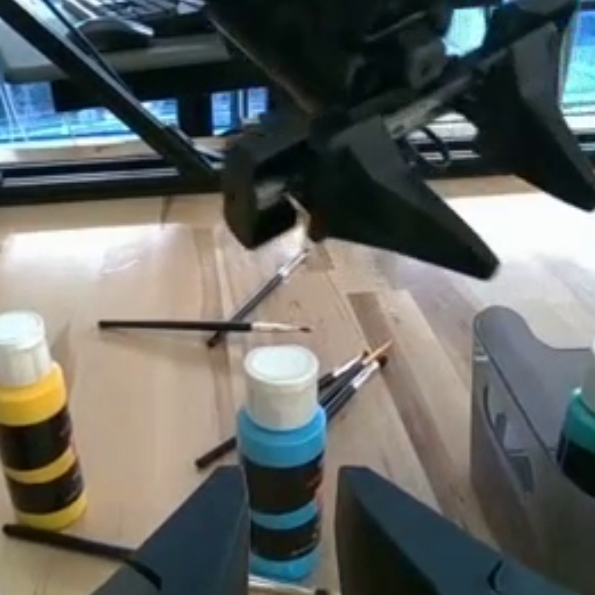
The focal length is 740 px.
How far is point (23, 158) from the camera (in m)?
0.76
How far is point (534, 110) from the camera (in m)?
0.31
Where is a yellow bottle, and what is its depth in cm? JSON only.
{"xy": [26, 397], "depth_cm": 29.9}
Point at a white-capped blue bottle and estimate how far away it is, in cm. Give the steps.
Pixel: (279, 418)
Edge pixels: (242, 462), (322, 462)
Size in the image = 322 − 242 = 80 px
Physical size ≈ 3.0 cm
Depth = focal length × physical size / size in the image = 740 × 3.0 / 80 = 27.8 cm
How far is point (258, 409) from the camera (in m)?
0.27
